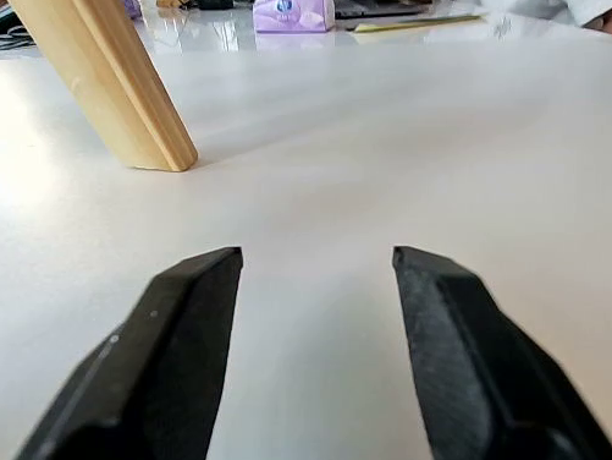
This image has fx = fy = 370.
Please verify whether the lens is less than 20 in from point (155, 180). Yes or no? yes
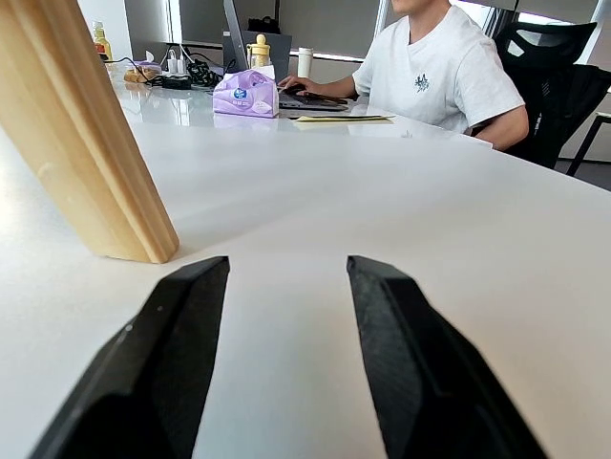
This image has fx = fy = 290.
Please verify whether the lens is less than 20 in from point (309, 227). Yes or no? yes
